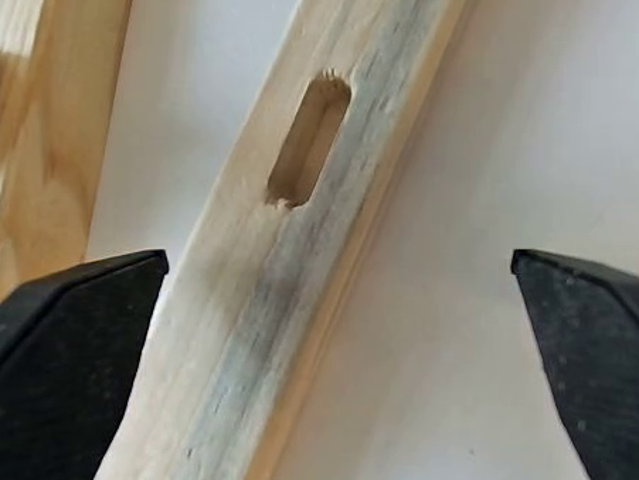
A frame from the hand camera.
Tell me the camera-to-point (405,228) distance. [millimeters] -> I'd say 112 mm.
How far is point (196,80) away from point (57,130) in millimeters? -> 44 mm
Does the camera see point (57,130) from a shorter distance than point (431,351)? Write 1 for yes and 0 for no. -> 0
